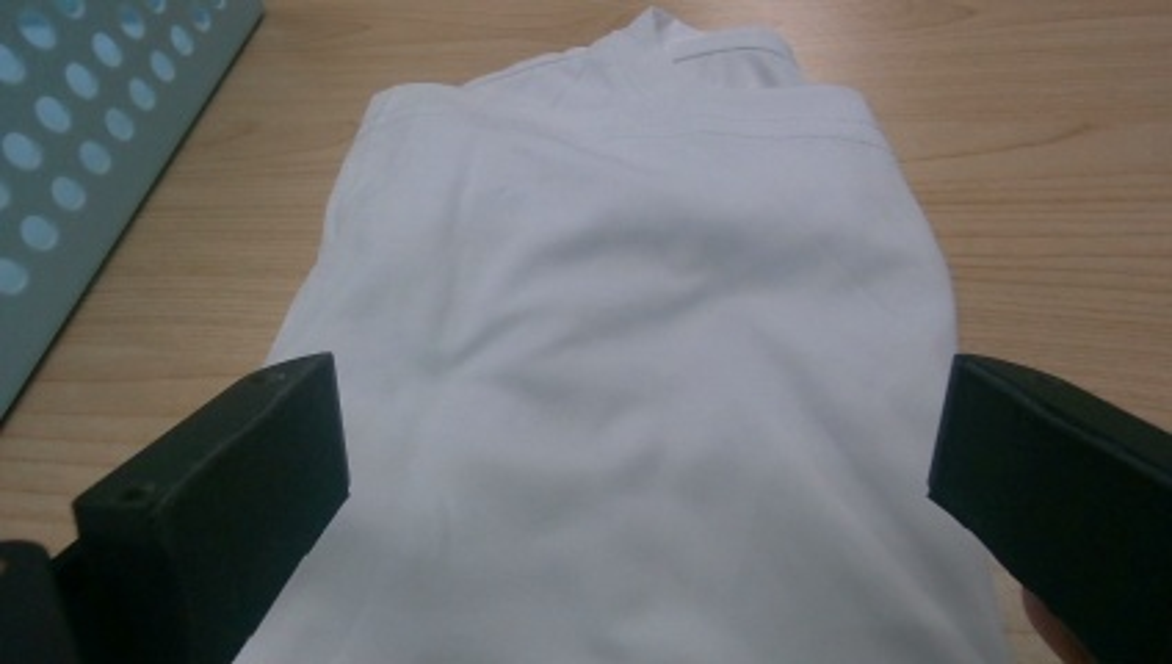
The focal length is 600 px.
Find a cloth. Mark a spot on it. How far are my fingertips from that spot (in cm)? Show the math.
Where the fingertips would meet: pixel (632, 366), depth ≈ 11.2 cm
Cloth: pixel (623, 361), depth ≈ 14.3 cm
Ahead = object depth - fingertip depth = 14.3 - 11.2 = 3.1 cm
Right of the fingertips ≈ 0.0 cm
Down from the fingertips ≈ 0.0 cm
Straight-line distance = sqrt(ahead^2 + right^2 + down^2) = sqrt(3.1^2 + 0.0^2 + 0.0^2) = 3.1 cm
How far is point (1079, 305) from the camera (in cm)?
14.8
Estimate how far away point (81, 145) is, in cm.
17.6
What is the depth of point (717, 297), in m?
0.15
